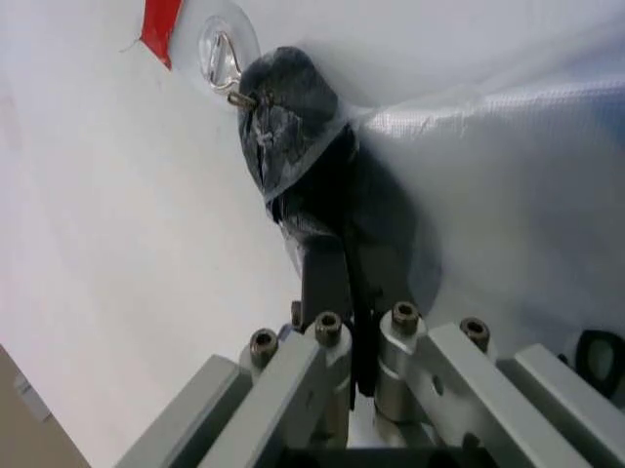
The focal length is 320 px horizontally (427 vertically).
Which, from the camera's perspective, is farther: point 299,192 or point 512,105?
point 299,192

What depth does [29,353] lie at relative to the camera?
589 mm

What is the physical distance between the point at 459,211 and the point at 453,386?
0.056 metres

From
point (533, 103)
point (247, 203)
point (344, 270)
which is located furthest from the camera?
point (247, 203)

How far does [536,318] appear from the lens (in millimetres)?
110

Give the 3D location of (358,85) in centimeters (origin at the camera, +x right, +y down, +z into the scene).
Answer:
(2.0, -4.7, 13.0)

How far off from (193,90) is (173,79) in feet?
0.053

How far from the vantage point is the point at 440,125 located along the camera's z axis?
0.106m

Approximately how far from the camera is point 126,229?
0.263 metres

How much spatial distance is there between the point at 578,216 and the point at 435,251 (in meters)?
0.045

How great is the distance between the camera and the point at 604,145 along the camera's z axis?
7.9 centimetres

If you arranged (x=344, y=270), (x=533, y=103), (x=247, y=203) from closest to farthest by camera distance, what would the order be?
(x=533, y=103)
(x=344, y=270)
(x=247, y=203)

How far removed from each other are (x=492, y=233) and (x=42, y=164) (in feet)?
1.243

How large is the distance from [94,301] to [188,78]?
10.59 inches

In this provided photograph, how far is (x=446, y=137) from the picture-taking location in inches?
4.17

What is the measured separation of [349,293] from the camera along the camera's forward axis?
101 millimetres

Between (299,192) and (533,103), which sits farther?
(299,192)

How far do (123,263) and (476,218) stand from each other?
0.287 metres

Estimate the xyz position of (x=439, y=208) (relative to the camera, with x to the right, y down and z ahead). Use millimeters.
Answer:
(47, -8, 115)

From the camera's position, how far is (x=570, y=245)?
0.310 feet

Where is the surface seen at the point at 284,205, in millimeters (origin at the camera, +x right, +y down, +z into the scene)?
(-10, -9, 123)

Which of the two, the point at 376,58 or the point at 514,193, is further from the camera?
the point at 376,58

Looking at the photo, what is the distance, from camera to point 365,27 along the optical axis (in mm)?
122
